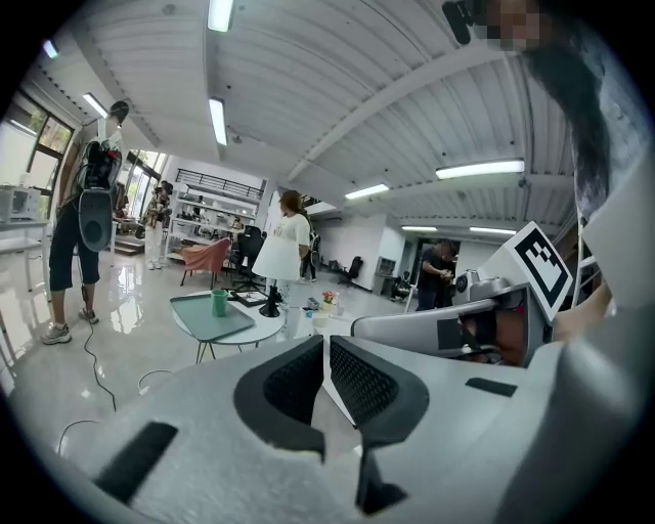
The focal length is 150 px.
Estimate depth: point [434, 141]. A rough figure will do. 1.6 m.
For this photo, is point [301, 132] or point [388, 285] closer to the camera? Point [301, 132].
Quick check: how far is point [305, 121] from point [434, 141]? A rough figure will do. 1.9 m.
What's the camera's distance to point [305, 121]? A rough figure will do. 1.8 m.
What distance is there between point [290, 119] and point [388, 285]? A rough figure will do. 5.0 m.
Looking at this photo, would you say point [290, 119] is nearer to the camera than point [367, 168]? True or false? True.
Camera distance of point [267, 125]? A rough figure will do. 2.0 m.
